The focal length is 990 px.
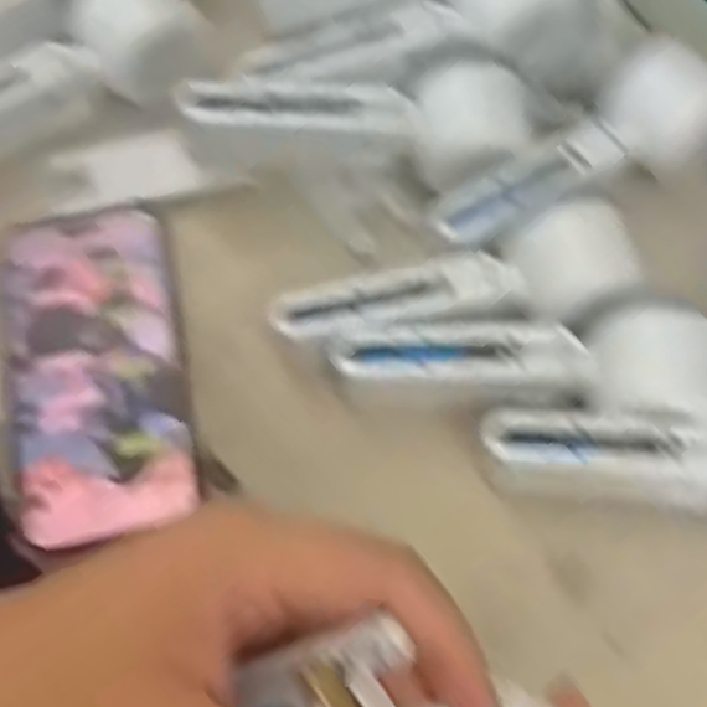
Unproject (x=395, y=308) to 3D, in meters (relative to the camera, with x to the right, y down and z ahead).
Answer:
(0.018, -0.020, 0.436)

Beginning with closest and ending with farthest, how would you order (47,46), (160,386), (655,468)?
(655,468), (160,386), (47,46)

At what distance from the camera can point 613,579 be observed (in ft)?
1.385

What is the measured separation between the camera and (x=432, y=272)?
0.439 meters

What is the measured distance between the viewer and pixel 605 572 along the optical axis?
42.3 cm

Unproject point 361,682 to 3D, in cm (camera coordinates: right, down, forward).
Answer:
(0.2, 8.3, 25.4)

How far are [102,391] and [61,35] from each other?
187mm

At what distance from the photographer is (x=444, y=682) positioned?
9.88 inches

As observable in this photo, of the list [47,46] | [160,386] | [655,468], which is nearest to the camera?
[655,468]

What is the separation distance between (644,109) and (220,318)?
22.9 cm

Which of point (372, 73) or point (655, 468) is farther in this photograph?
point (372, 73)

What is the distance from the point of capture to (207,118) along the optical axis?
1.464ft

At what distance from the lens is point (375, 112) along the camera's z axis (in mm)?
472

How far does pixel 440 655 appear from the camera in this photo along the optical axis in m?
0.250

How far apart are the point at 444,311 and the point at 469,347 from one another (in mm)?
20

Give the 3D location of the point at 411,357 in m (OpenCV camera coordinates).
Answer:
(0.025, 0.002, 0.428)

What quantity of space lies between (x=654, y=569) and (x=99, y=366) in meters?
0.261

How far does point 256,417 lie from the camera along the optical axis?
45.4 centimetres

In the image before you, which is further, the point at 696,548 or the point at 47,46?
the point at 47,46

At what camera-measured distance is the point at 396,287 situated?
17.21 inches

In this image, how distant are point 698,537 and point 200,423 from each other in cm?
22.5

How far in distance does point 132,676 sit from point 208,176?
0.994 feet

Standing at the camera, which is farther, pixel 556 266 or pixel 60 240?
pixel 60 240
